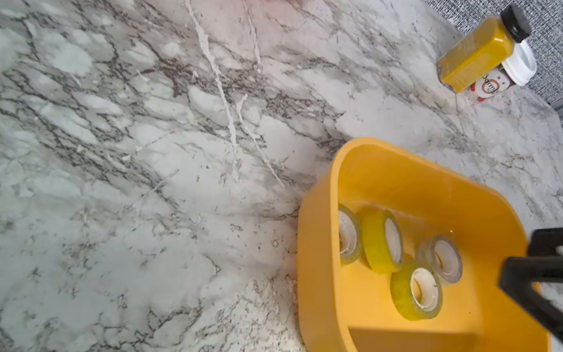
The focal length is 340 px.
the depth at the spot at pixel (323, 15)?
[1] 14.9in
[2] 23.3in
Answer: 1
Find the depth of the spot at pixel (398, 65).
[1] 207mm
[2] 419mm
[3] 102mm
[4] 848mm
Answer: 2
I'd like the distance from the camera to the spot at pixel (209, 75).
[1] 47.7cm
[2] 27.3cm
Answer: 2
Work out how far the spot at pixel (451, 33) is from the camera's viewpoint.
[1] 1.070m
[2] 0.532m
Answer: 2
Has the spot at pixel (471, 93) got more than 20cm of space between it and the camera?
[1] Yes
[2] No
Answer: 1
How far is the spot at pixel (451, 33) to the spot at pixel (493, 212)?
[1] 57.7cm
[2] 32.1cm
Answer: 2
